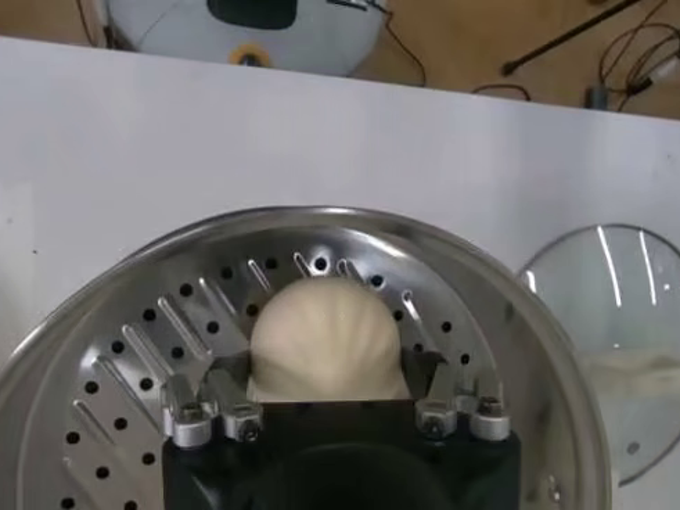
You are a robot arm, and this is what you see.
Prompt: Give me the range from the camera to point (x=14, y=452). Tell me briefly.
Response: The camera is separated from point (x=14, y=452) by 0.206m.

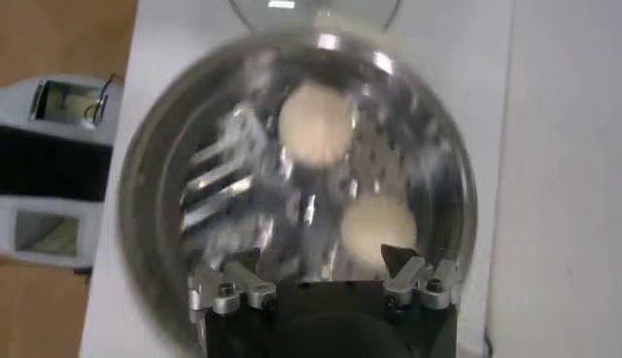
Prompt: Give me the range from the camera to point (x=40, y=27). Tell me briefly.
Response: The camera is separated from point (x=40, y=27) by 1.172m.

